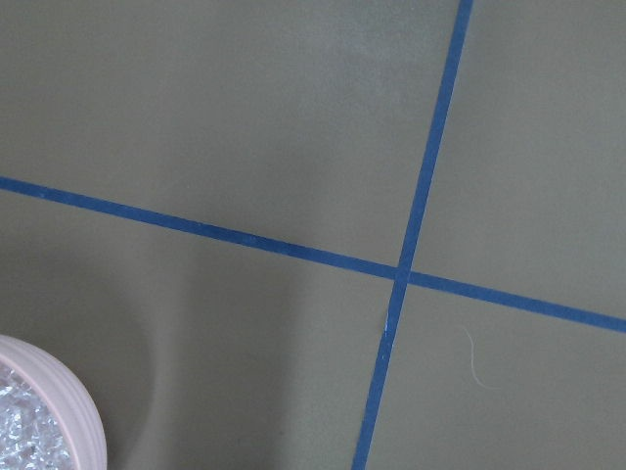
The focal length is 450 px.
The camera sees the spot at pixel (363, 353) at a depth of 34.8 centimeters.
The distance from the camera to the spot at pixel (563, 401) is 34.3 centimeters.
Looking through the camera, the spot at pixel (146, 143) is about 35.6 centimeters away.
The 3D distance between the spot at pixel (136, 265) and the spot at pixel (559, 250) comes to 32.7 centimeters.
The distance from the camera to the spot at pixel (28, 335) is 35.6 centimeters.
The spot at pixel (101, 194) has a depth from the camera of 35.6 centimeters.
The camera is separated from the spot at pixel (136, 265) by 35.4 centimeters.
